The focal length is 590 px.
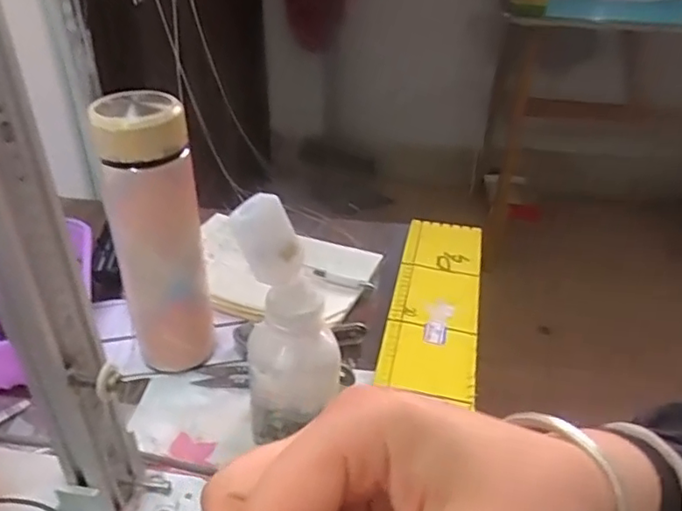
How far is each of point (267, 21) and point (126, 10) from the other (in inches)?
31.24

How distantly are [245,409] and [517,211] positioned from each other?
1928mm

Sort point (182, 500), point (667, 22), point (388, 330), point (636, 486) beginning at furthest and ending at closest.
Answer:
point (667, 22) → point (388, 330) → point (182, 500) → point (636, 486)

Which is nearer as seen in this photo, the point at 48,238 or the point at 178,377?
the point at 48,238

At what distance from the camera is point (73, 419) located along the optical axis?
314mm

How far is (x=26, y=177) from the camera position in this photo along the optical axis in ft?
0.820

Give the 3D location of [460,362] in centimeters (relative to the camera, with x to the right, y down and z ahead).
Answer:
(10.1, 9.0, 49.5)

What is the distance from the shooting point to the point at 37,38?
0.854 metres

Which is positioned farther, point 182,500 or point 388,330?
point 388,330

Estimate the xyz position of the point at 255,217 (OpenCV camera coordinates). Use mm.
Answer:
(-51, -23, 352)

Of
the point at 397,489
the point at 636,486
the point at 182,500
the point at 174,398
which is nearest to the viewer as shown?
the point at 397,489

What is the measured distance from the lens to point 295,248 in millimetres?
371

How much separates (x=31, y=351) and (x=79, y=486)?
102 millimetres

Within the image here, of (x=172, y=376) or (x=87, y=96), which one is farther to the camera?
(x=87, y=96)

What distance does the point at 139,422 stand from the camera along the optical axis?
1.494 ft

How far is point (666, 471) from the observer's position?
22.6 centimetres

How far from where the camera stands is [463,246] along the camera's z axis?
64.2 cm

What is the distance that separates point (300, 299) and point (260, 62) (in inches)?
62.24

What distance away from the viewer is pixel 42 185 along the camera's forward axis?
0.858ft

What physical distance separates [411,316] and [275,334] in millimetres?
187

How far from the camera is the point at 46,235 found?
0.873ft

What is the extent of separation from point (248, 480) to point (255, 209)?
202 millimetres

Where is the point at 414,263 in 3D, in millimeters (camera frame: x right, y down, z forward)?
(77, 9, 616)
